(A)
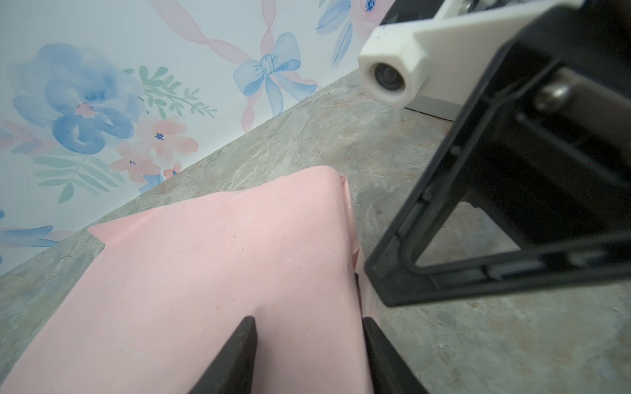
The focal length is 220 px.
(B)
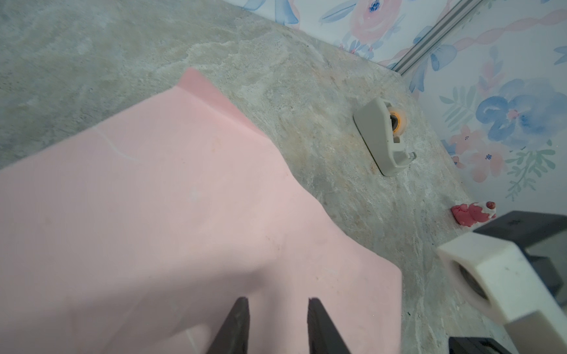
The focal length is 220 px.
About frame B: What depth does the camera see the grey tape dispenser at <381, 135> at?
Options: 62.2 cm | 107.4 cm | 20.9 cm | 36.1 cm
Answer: 36.1 cm
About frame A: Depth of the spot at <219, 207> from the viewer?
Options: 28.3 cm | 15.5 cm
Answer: 15.5 cm
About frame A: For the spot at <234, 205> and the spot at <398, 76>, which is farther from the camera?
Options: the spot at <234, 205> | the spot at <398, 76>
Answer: the spot at <234, 205>
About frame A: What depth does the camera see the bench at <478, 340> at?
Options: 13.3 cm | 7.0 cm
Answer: 13.3 cm
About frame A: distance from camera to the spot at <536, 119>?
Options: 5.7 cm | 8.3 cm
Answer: 5.7 cm
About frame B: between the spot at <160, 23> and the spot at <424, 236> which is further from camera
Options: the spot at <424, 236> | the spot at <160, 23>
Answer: the spot at <424, 236>
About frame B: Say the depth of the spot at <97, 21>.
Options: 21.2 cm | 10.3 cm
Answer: 21.2 cm
